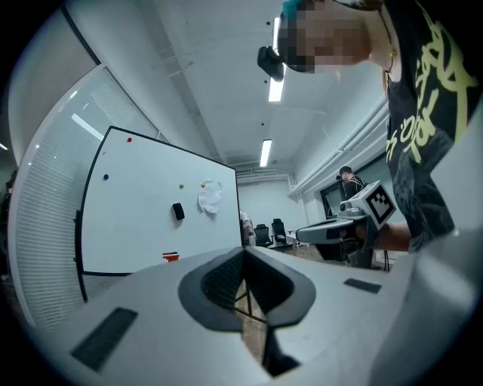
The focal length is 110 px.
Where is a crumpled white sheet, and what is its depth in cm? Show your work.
Location: (211, 197)
Endpoints: (198, 194), (221, 200)
Apparent span = √((221 - 198)² + (200 - 194)²) = 24 px
Physical span ≈ 18.2 cm
Depth = focal length × physical span / apparent span = 110 × 18.2 / 24 = 83.4 cm
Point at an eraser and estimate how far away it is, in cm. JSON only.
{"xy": [177, 211], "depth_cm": 64.9}
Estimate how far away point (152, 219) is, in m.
0.547
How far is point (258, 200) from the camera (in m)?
3.750
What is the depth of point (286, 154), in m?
3.611
